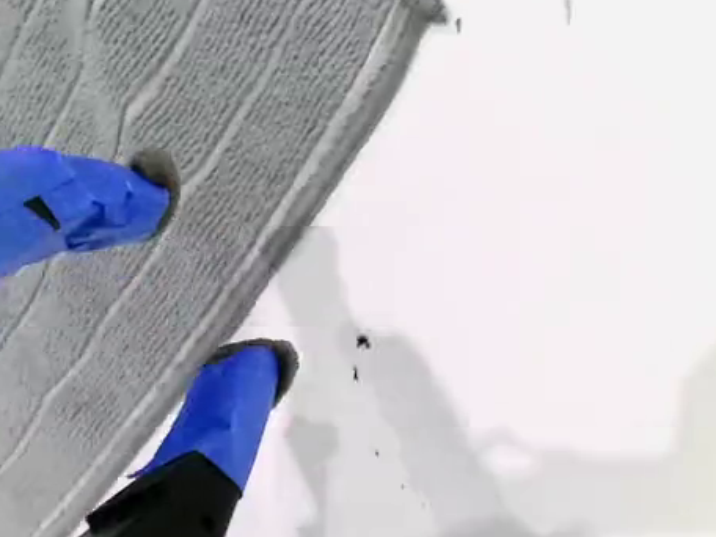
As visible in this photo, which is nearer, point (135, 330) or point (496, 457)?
point (496, 457)

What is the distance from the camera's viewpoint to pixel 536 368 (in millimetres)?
150

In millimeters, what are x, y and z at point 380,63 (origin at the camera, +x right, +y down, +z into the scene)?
(5, -46, 159)

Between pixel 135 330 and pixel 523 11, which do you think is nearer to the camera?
pixel 523 11

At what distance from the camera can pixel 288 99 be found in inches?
6.66

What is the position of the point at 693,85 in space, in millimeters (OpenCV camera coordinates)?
(61, -33, 133)

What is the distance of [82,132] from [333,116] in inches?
3.21

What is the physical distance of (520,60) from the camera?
147 mm

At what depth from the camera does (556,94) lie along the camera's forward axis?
14.4 cm

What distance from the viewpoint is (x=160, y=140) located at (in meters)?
0.186

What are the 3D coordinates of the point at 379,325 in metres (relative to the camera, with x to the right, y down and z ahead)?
(0.005, 0.013, 0.166)

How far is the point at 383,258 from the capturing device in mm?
164

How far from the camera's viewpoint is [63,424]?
8.58 inches

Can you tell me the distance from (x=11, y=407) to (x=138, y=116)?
0.109 metres

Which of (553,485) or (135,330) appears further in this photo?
(135,330)

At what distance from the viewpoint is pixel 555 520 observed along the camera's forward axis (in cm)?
15.1

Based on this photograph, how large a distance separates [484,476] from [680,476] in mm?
39

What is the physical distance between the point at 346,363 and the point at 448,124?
0.199 ft

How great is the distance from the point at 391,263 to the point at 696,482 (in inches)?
2.93

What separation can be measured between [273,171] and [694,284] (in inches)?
3.73

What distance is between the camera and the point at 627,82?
0.453ft
